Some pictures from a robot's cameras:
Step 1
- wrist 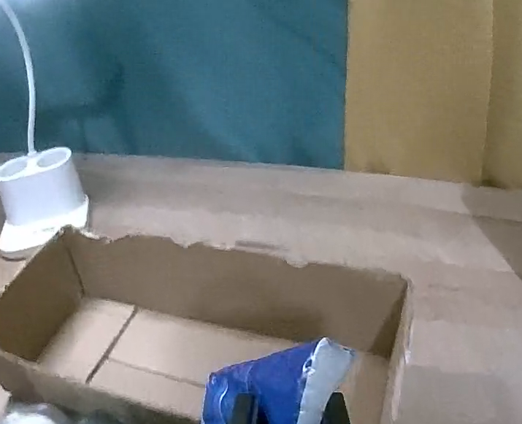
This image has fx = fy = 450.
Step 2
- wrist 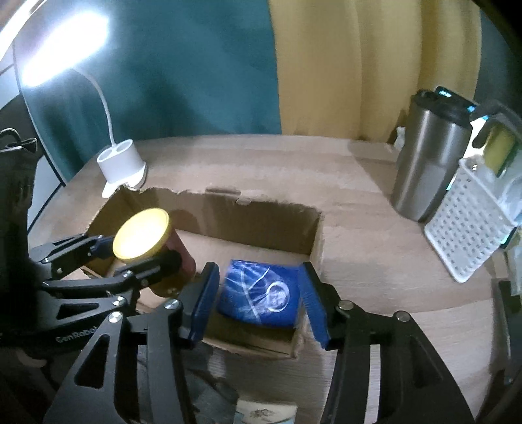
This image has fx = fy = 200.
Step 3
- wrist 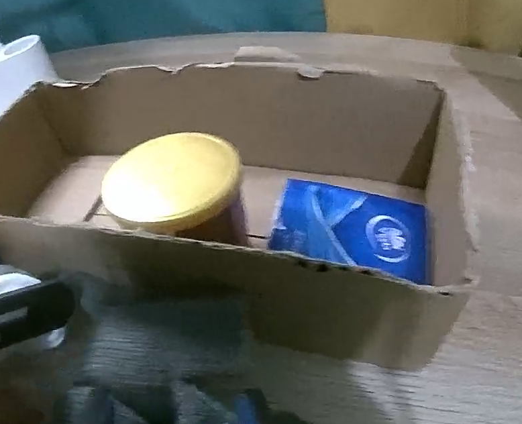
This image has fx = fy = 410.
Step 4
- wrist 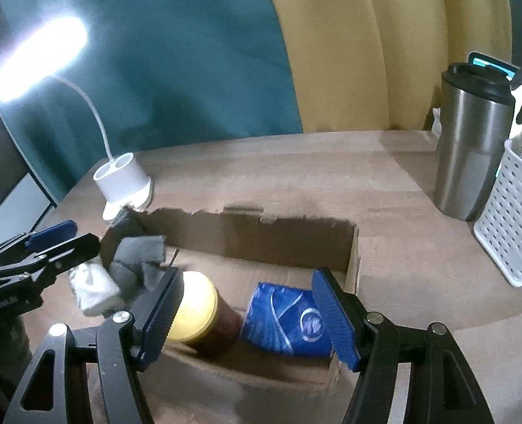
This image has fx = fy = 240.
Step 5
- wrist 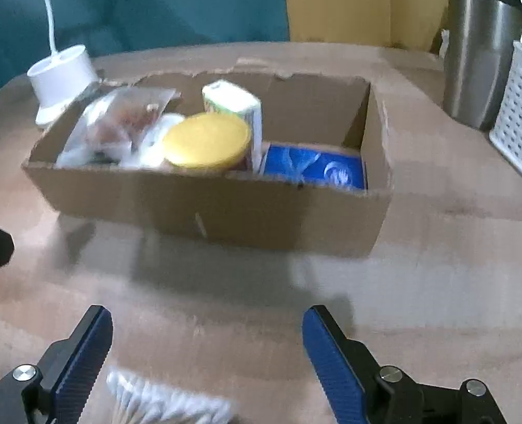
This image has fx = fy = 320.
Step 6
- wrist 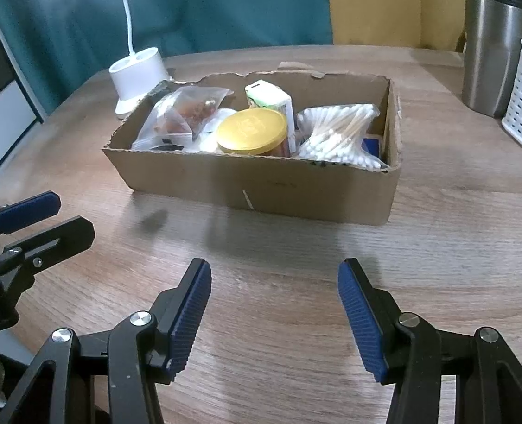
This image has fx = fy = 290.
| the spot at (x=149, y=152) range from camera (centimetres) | 21.2 |
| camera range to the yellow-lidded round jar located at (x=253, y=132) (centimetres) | 20.8 |
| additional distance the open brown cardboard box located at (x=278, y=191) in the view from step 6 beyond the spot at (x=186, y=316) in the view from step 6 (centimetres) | 12.0 |
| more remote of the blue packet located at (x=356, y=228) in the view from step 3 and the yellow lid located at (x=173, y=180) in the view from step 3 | blue packet |
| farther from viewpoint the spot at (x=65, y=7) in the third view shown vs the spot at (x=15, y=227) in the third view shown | spot at (x=65, y=7) in the third view shown |
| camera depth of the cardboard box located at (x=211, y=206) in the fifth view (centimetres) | 18.6 |
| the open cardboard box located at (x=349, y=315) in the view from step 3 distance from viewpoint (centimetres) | 13.9 |
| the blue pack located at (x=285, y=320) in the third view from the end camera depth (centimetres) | 17.3 |
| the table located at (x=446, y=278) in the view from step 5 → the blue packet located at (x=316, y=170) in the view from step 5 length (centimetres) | 12.0 |
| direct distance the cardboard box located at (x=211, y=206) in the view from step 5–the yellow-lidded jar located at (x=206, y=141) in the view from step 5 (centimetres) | 4.0 |
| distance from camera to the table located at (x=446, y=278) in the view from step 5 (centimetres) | 19.0 |
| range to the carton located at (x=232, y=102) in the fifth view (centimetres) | 21.2 |
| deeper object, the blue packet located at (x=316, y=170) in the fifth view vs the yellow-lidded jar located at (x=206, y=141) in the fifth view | blue packet |
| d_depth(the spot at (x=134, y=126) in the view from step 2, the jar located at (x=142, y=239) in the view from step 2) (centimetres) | 31.4 |
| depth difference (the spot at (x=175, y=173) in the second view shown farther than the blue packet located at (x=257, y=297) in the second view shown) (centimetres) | 18.6 |
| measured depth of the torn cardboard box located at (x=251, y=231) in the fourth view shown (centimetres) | 20.9 |
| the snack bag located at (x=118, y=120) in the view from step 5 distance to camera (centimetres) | 20.7 |
